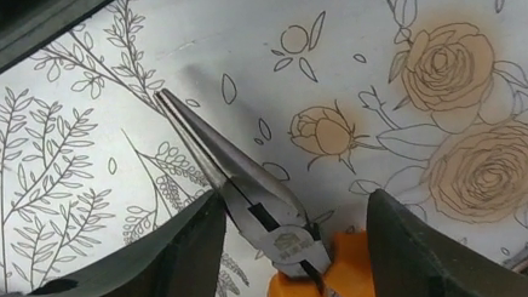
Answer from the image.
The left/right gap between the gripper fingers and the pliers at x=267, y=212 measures 0.8cm to the left.
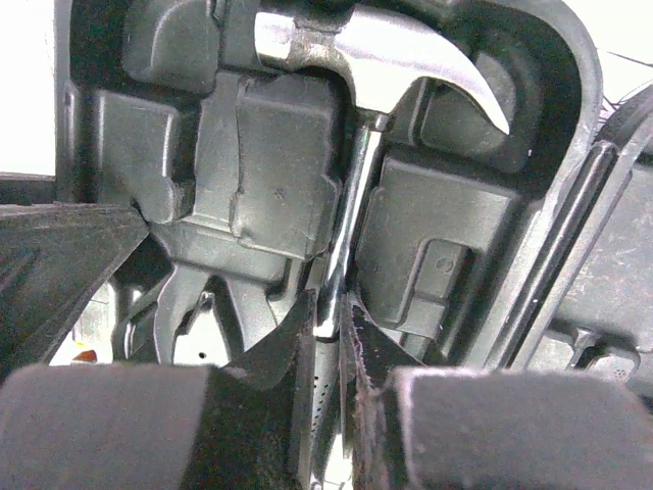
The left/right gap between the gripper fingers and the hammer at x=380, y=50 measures 1.1cm to the right.
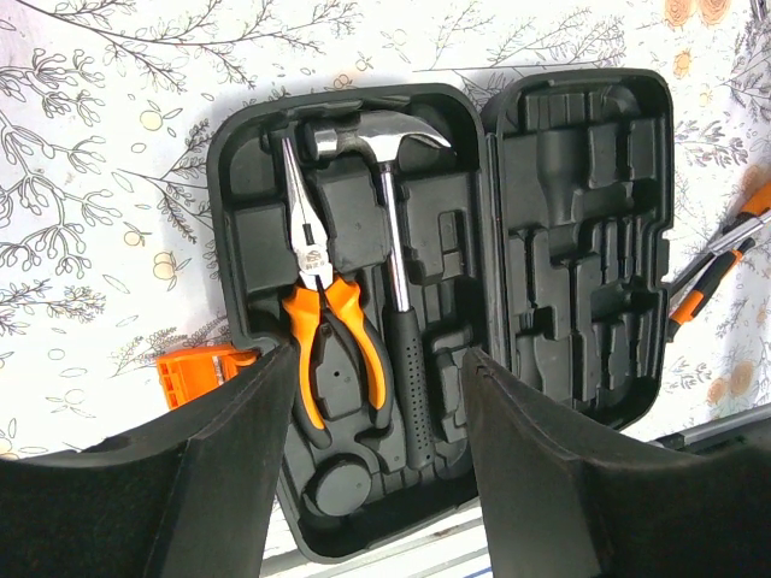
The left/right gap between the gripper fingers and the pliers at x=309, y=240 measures 3.5cm to the left.
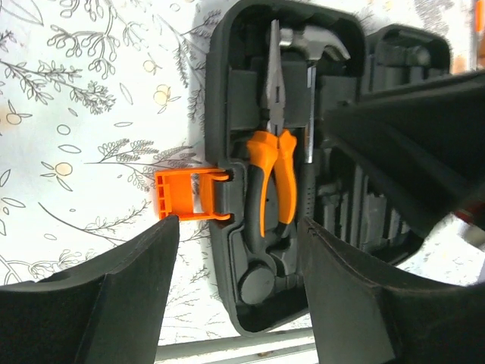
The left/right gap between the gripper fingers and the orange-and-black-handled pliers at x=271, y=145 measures 2.3cm to the right.
